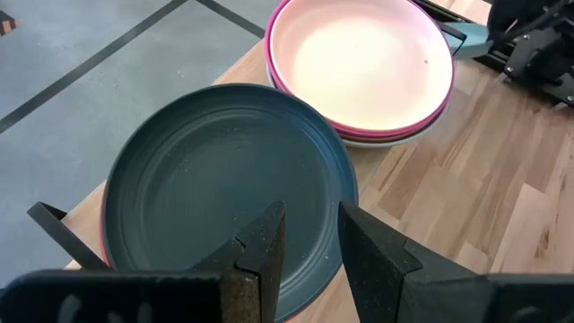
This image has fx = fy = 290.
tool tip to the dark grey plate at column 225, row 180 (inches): 6
